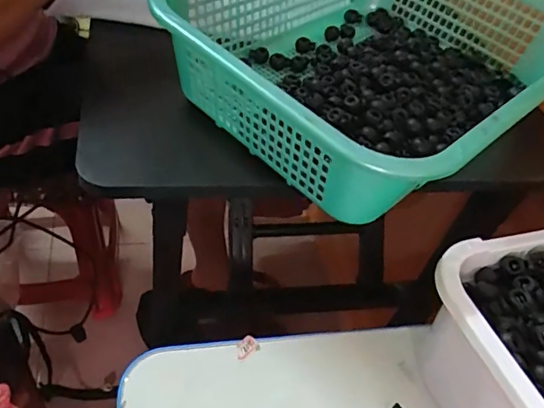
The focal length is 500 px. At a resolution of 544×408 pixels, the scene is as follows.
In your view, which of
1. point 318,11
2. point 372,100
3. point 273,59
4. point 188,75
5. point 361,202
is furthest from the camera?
point 318,11

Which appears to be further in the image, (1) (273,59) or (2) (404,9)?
(2) (404,9)

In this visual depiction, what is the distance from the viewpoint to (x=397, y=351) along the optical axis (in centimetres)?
46.4

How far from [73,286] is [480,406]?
852 millimetres

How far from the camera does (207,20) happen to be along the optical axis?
0.494 meters

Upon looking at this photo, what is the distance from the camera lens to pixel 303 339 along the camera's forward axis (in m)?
0.455

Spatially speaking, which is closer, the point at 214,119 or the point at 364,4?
the point at 214,119

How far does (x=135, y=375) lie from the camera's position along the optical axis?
0.408 m

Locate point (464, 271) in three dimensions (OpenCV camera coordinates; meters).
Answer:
(0.150, 0.053, 0.414)

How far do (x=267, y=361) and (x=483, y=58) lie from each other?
1.403 feet

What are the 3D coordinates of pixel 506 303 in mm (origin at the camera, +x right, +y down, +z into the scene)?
(172, 74, 392)

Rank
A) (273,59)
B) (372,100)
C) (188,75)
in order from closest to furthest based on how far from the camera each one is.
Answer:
(188,75), (372,100), (273,59)

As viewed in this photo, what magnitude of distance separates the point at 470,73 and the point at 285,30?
20.8 cm

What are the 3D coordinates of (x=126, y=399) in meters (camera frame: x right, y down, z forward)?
(-0.116, 0.156, 0.392)

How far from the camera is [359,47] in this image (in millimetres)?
581

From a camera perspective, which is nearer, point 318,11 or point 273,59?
point 273,59

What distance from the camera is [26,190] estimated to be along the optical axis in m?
0.821

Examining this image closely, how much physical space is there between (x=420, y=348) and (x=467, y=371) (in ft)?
0.146

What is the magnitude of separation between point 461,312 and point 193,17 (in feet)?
1.138

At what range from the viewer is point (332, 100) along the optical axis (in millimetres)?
498

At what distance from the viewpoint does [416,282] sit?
2.181ft

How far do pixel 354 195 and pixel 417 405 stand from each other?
18.8 cm

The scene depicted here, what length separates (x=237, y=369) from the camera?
42.8cm
